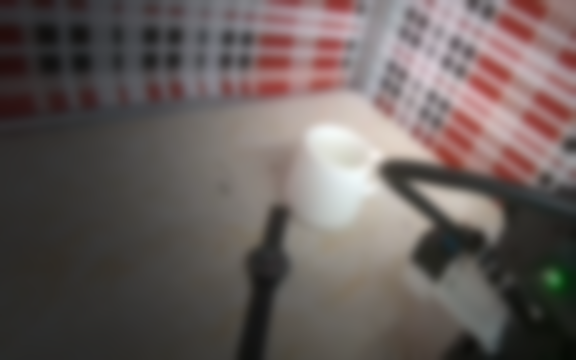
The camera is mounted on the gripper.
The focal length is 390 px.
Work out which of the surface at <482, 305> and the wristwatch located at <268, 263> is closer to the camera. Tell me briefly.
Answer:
The surface at <482, 305> is closest.
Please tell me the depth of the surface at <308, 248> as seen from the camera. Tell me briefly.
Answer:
43.8 cm.
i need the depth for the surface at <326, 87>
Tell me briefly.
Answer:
Its depth is about 78.0 cm.
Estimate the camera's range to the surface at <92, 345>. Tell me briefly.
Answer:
Maybe 33.0 cm.
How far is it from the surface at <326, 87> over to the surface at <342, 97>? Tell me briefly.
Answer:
I get 5.4 cm.
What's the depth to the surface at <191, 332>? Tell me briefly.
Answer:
Estimated at 34.7 cm.
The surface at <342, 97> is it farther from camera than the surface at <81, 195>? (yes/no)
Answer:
Yes.
